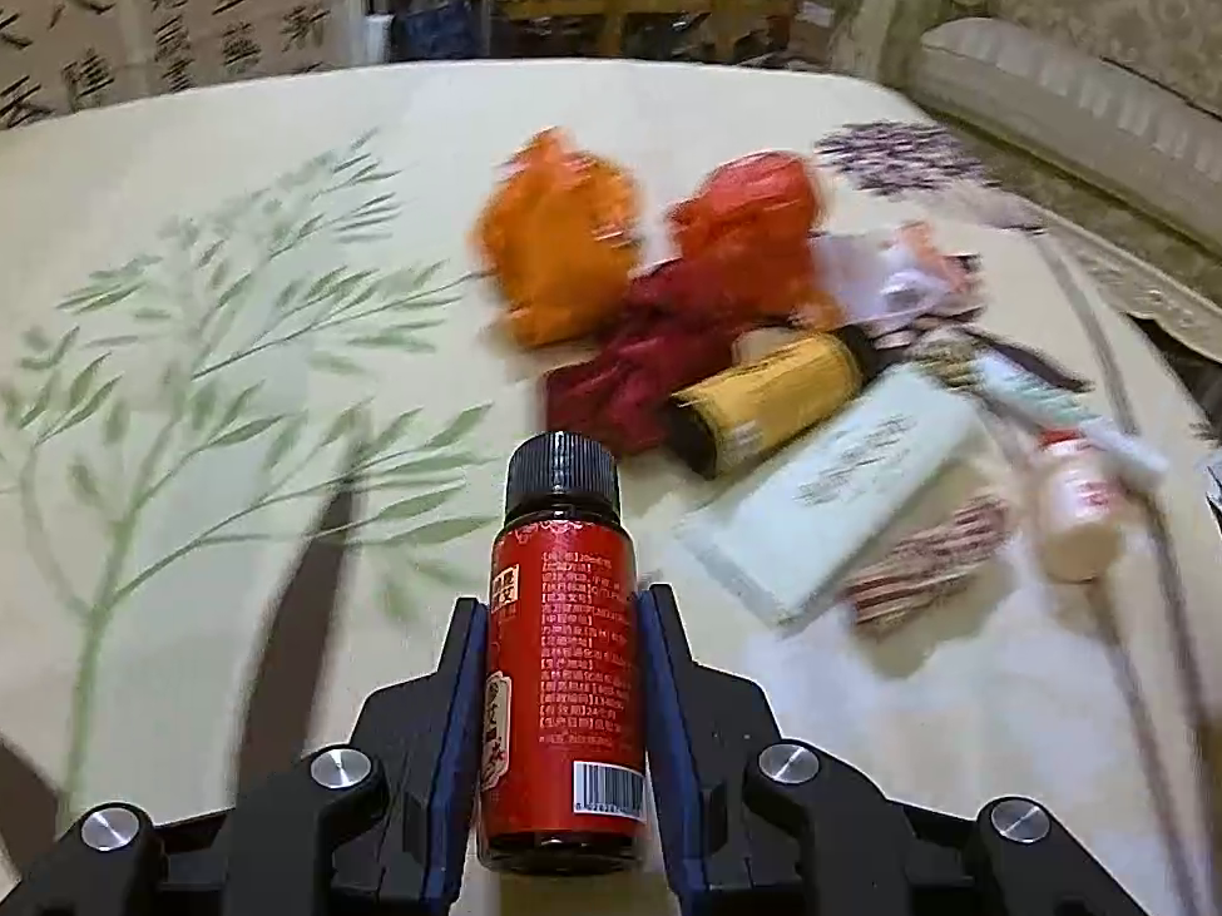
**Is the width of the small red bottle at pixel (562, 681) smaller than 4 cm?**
yes

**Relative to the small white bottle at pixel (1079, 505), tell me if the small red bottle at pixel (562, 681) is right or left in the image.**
left

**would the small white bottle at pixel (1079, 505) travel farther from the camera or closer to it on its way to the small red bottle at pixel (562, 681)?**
closer

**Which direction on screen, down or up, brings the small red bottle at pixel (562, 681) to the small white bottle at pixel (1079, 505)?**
up

